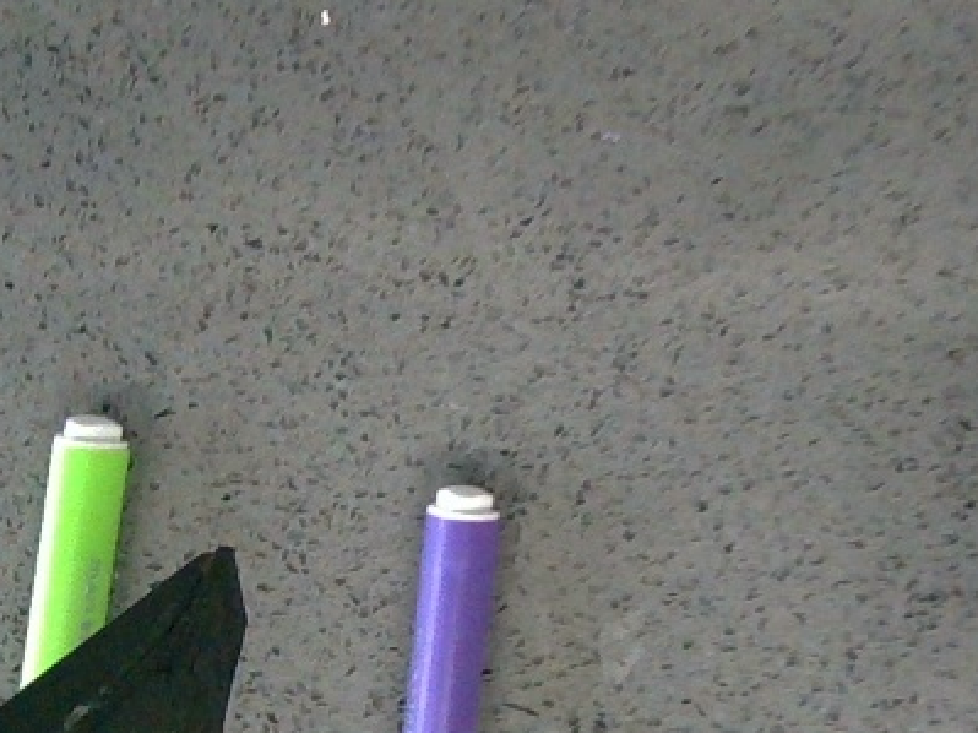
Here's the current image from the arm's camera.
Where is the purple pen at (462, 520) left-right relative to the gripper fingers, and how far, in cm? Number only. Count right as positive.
-2.3
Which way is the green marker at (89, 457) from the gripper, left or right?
left
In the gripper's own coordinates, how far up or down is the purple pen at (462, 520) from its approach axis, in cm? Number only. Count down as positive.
5.4
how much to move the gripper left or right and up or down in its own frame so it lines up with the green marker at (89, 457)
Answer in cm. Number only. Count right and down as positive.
-10.2, 4.6
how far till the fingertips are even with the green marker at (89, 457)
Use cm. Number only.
9.2
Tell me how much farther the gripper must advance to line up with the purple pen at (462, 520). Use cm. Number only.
8.1
